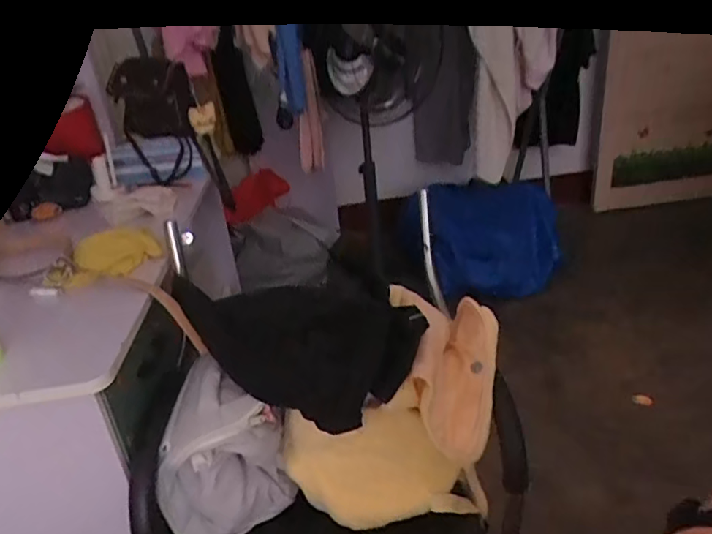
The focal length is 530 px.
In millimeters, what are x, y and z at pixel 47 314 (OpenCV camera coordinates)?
(-503, 77, 872)

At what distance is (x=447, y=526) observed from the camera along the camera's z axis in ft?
2.448

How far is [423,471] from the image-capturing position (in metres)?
0.735

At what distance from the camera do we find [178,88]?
137.9cm

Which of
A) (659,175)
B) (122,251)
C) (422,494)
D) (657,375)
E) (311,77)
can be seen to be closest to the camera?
(422,494)

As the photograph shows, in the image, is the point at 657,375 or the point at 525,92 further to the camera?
the point at 525,92

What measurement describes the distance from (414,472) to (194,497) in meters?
0.311

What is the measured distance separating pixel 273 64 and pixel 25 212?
39.28 inches

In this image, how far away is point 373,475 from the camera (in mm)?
738

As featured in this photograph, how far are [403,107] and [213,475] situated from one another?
75.34 inches

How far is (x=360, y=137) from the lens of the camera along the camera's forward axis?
1.900m

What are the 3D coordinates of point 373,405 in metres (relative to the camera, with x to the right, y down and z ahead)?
(0.023, 0.181, 0.697)

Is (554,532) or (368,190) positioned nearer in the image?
(554,532)

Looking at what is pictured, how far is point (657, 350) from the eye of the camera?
149.3 cm

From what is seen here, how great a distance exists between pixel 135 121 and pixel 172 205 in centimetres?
40.8

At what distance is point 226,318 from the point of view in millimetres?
812

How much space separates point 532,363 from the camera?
5.238 ft

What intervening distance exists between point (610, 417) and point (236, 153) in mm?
1722

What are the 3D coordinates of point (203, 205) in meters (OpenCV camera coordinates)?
(-0.445, -0.178, 1.561)

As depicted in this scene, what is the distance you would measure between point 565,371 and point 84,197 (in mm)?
1389

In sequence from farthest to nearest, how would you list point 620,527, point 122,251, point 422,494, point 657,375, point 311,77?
1. point 311,77
2. point 657,375
3. point 620,527
4. point 122,251
5. point 422,494

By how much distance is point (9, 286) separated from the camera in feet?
2.952

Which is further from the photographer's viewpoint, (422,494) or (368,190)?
(368,190)
